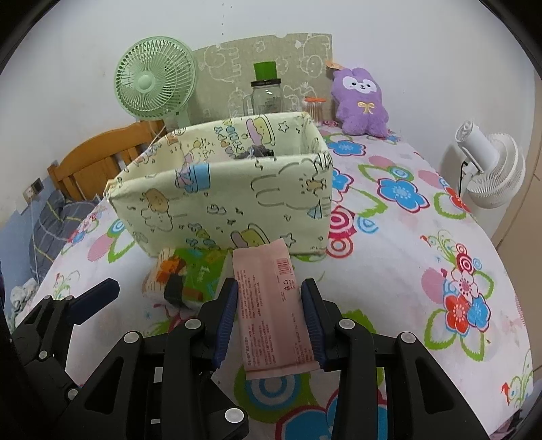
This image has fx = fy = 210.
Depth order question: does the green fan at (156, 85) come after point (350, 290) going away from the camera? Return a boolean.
True
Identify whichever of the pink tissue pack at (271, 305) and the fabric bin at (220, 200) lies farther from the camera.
The fabric bin.
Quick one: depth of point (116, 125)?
0.572 metres.
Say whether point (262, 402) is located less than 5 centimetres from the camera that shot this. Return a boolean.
False
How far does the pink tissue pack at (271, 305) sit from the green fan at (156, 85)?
0.474 metres.
